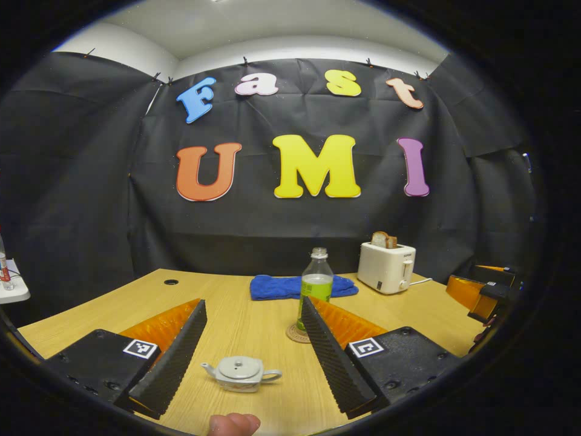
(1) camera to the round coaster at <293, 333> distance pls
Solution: Depth: 33.8 cm.
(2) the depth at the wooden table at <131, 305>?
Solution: It's 33.2 cm away.
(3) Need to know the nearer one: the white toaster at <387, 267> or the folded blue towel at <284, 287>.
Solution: The closer one is the white toaster.
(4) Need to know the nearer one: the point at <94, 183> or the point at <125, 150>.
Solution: The point at <94, 183>, I think.
